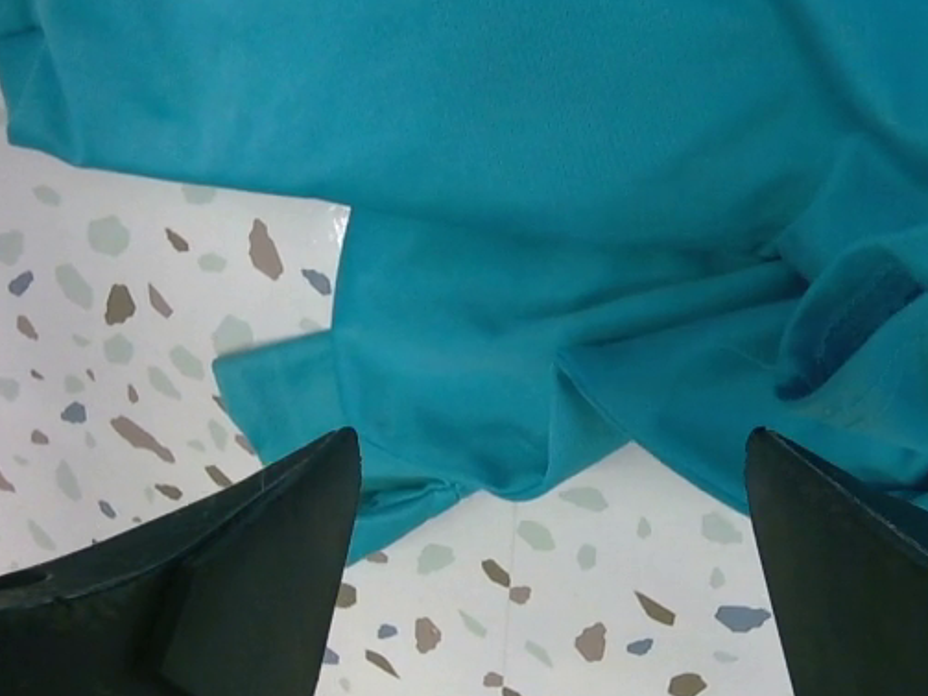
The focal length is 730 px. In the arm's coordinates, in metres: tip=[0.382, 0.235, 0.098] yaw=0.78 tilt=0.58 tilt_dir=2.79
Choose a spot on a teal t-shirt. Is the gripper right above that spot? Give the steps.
Teal t-shirt: at (561, 122)
Spot straight below the gripper: (597, 366)
Gap right in the image ≈ -0.010 m
Gap up in the image ≈ 0.061 m
Image right, in the arm's axes = (cos(yaw), sin(yaw)) = (cos(0.78), sin(0.78)) = (0.711, 0.703)
Image up, in the arm's axes = (-sin(yaw), cos(yaw)) = (-0.703, 0.711)
Move = gap right × image right + gap up × image up = -0.010 × (0.711, 0.703) + 0.061 × (-0.703, 0.711) = (-0.050, 0.036) m
New position = tip + move = (0.382, 0.235) + (-0.050, 0.036) = (0.332, 0.271) m
Distance to move = √((-0.050)² + 0.036²) = 0.062 m
Lined up (within 0.02 m)? 0.062 ≥ 0.02, so no
